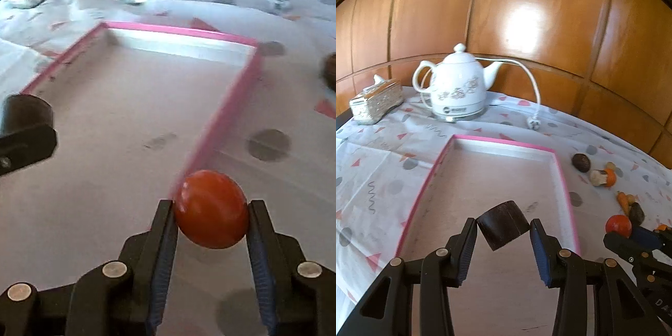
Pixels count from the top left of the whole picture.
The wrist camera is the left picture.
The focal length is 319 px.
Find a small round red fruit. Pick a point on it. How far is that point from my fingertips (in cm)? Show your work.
Where the fingertips would meet: pixel (213, 211), depth ≈ 12.9 cm
Small round red fruit: pixel (211, 216), depth ≈ 10.7 cm
Forward = object depth - fingertip depth = 10.7 - 12.9 = -2.2 cm
Right of the fingertips ≈ -0.1 cm
Down from the fingertips ≈ -0.4 cm
Distance = sqrt(forward^2 + right^2 + down^2) = sqrt((-2.2)^2 + (-0.1)^2 + (-0.4)^2) = 2.2 cm
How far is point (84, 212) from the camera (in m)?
0.200
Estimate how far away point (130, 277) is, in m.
0.075
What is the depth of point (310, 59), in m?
0.289
